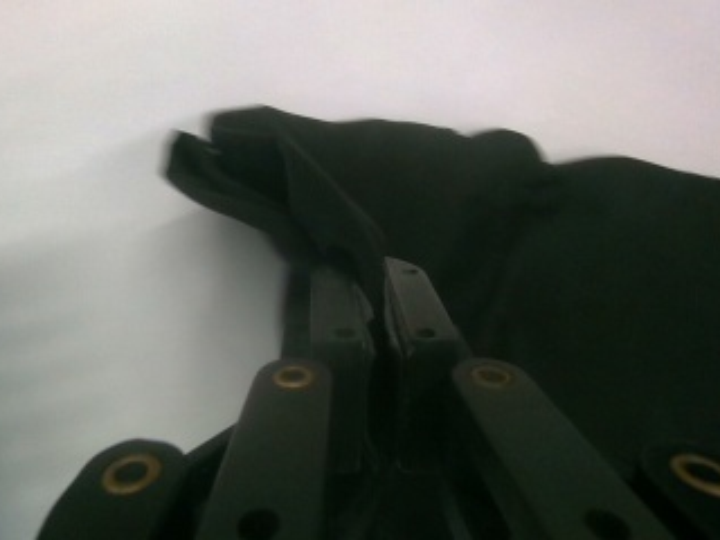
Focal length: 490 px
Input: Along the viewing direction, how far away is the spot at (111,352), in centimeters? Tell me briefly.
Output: The spot at (111,352) is at a depth of 16.3 cm.
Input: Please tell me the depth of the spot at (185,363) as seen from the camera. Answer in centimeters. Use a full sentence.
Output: From the lens, the spot at (185,363) is about 16.8 cm away.
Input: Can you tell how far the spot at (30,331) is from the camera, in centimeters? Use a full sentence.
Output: The spot at (30,331) appears at a camera distance of 15.7 cm.
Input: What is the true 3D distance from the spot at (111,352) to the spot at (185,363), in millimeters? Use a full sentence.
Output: In the real scene, the spot at (111,352) and the spot at (185,363) are separated by 26 mm, point to point.
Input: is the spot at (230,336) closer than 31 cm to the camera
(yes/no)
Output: Yes.
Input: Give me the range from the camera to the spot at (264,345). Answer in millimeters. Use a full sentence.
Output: In camera coordinates, the spot at (264,345) has a depth of 178 mm.
